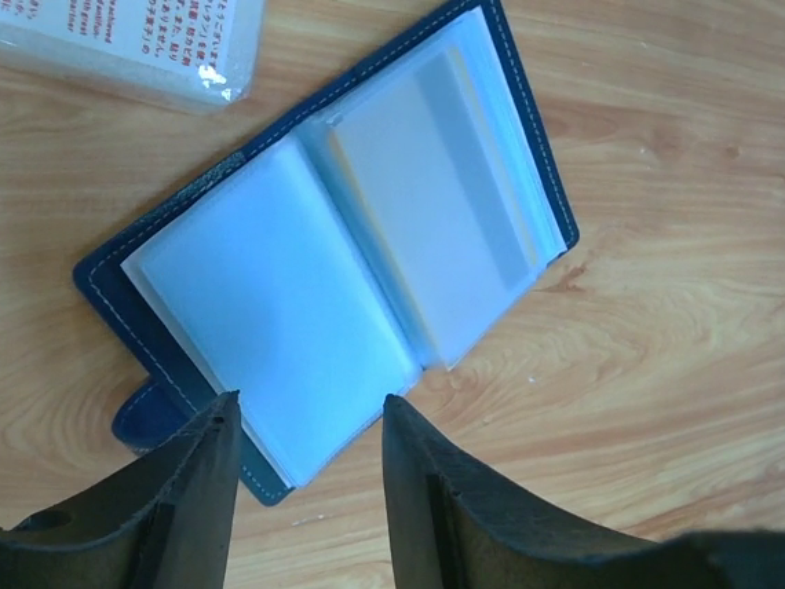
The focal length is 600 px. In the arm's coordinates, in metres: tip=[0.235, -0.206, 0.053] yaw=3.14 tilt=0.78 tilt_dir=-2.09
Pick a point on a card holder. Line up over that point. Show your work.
Card holder: at (289, 295)
Spot straight below the gripper: (261, 371)
Gap right in the image ≈ 0.010 m
Gap up in the image ≈ 0.022 m
Image right, in the arm's axes = (cos(yaw), sin(yaw)) = (cos(3.14), sin(3.14)) = (-1.000, 0.002)
Image up, in the arm's axes = (-sin(yaw), cos(yaw)) = (-0.002, -1.000)
Move = gap right * image right + gap up * image up = 0.010 * (-1.000, 0.002) + 0.022 * (-0.002, -1.000) = (-0.010, -0.022) m
New position = tip + move = (0.235, -0.206) + (-0.010, -0.022) = (0.225, -0.228) m
Distance to move = sqrt((-0.010)^2 + (-0.022)^2) = 0.024 m
Lined up already (within 0.02 m)? 0.024 >= 0.02, so no
